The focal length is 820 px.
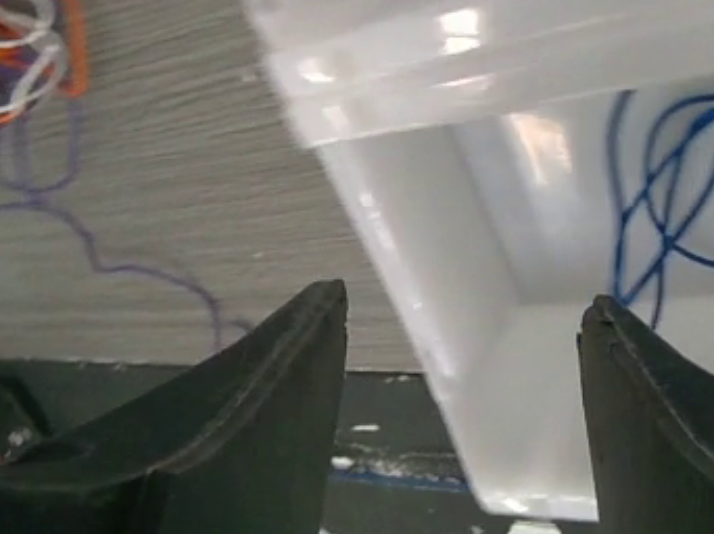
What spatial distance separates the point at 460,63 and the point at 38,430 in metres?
0.430

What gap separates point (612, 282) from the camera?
0.245 m

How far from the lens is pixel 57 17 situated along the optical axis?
0.302 meters

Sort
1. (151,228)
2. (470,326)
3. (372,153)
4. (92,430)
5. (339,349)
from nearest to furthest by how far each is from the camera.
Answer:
(92,430)
(339,349)
(372,153)
(470,326)
(151,228)

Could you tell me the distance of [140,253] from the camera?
0.364 metres

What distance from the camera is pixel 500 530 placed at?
0.353 m

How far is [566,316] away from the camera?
0.829ft

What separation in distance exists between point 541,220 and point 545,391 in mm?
52

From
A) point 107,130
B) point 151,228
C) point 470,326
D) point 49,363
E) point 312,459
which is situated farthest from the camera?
point 49,363

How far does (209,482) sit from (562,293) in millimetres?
196

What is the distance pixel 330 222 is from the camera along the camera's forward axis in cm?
29.7

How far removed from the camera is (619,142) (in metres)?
0.216

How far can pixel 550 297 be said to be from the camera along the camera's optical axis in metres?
0.261

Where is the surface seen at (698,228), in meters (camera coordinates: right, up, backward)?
(0.096, 0.011, -0.219)

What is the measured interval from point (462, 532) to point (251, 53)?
227 millimetres

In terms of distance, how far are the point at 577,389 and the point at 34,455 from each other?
172mm

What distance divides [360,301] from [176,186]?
84 mm

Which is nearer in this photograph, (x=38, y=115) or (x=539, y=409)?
(x=539, y=409)

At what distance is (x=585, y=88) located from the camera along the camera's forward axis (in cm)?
13.2

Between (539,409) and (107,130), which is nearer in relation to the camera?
(539,409)

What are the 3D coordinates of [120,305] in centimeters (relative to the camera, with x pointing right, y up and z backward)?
(-10.7, -1.7, -39.7)

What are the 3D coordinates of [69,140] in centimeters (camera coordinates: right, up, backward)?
(-11.4, 5.1, -34.3)

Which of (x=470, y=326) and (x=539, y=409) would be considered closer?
(x=539, y=409)
